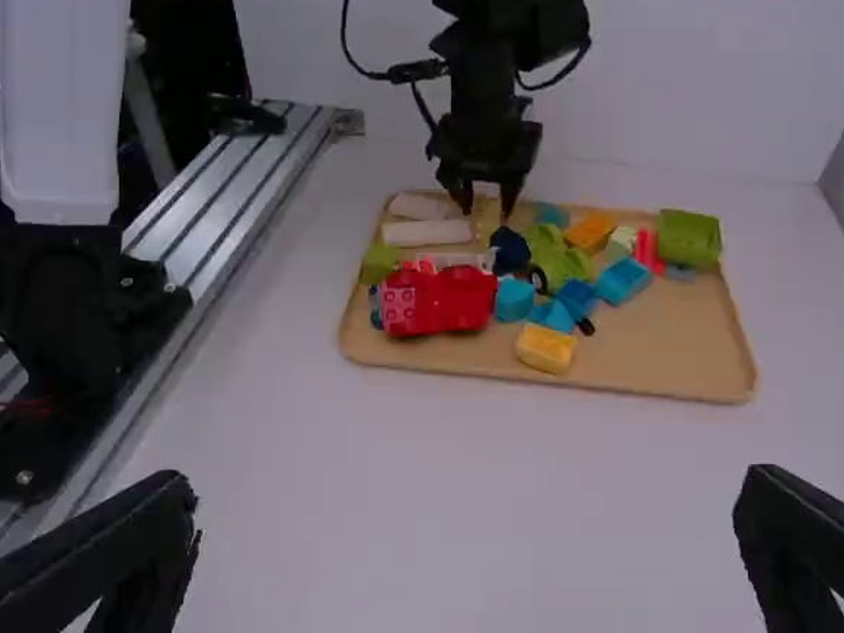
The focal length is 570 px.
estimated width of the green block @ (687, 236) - 0.06 metres
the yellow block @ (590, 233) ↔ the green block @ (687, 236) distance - 0.10 metres
